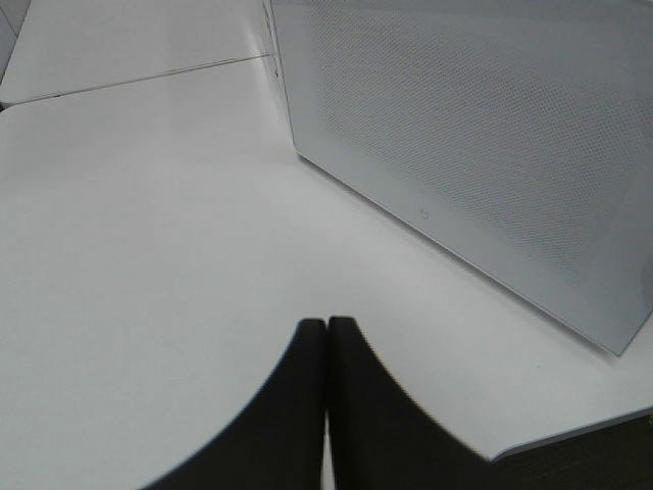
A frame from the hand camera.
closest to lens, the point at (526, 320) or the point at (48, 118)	the point at (526, 320)
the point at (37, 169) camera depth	59.1 centimeters
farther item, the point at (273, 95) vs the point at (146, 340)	the point at (273, 95)
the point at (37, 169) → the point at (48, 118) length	10.5 centimeters
